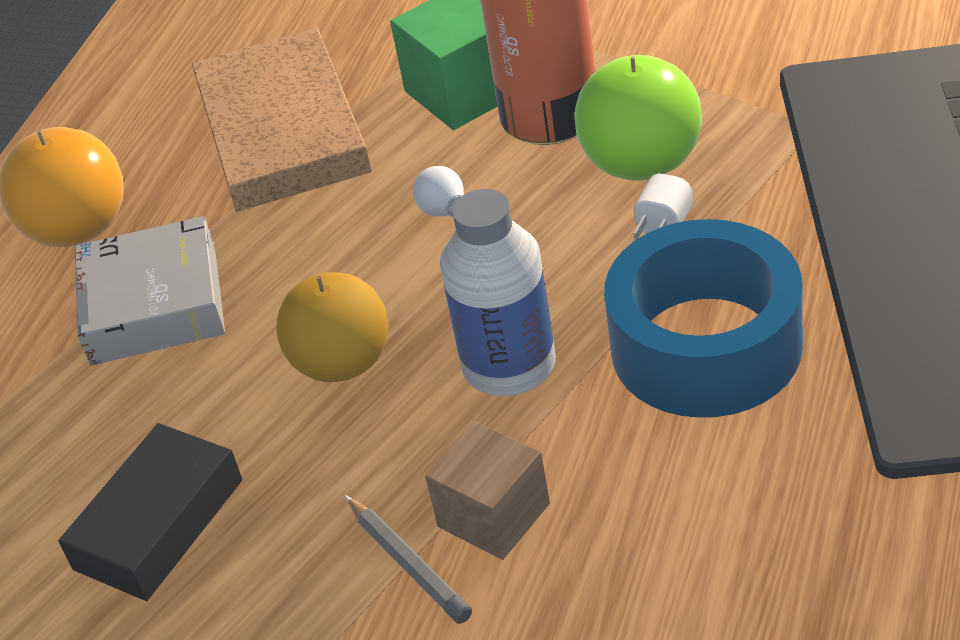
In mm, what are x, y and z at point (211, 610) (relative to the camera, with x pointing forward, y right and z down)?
(882, -138, 149)

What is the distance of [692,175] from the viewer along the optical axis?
106.9cm

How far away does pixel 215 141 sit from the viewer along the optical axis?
1124 millimetres

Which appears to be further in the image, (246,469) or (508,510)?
(246,469)

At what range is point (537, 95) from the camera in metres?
1.077

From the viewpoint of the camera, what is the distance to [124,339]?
1012mm

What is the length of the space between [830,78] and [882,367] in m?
0.255

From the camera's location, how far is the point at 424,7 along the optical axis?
1134 millimetres

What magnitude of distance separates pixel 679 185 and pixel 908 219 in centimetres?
13.5

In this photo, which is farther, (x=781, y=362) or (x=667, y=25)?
(x=667, y=25)

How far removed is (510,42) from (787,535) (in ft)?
1.191

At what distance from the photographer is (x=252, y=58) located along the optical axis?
1.184 meters

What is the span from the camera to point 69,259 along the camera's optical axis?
43.11 inches

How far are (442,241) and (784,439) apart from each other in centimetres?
26.2

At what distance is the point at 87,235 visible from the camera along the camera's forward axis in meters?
1.079

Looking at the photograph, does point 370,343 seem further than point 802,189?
No

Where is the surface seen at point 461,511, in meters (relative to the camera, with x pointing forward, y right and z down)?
(0.871, -0.009, 0.097)
